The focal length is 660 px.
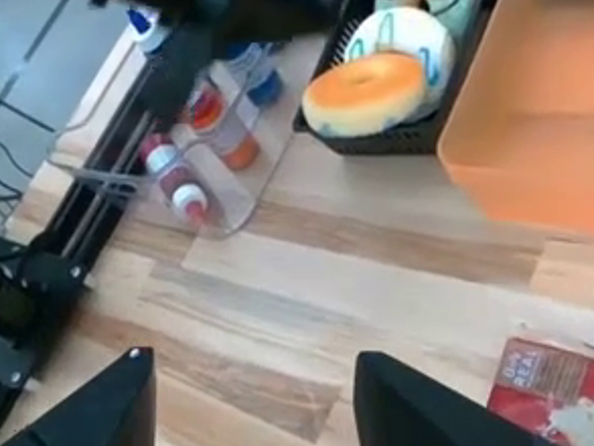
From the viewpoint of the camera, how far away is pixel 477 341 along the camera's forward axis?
410 mm

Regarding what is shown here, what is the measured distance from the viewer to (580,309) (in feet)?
1.294

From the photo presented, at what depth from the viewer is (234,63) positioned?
1.861ft

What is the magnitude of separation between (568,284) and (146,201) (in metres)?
0.372

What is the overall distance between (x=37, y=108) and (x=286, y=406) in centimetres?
249.3

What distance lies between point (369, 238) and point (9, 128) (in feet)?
8.303

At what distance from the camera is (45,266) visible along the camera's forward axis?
1.929 feet

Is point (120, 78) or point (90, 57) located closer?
point (120, 78)

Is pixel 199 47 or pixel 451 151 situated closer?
pixel 199 47

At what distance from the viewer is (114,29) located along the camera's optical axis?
2.671 metres

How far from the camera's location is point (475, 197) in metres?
0.431

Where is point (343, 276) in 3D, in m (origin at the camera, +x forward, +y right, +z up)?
(0.476, 0.031, -0.039)

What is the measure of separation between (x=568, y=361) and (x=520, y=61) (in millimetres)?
214

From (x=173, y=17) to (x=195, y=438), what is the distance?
28.2 centimetres

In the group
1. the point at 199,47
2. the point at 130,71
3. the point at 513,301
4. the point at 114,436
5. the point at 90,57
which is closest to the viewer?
the point at 114,436

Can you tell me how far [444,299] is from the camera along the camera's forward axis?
1.424 feet

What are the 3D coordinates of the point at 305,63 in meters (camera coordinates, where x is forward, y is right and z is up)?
(0.617, 0.004, 0.143)

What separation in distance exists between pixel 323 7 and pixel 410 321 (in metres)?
0.203

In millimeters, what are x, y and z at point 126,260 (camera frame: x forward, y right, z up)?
(589, -157, -34)

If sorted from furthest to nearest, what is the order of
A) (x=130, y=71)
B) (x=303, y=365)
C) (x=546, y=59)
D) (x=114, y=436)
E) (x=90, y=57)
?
(x=90, y=57) → (x=130, y=71) → (x=546, y=59) → (x=303, y=365) → (x=114, y=436)

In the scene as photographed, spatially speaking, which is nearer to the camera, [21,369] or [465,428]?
[465,428]

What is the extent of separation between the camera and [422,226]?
1.541ft

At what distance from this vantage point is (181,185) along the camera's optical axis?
561mm
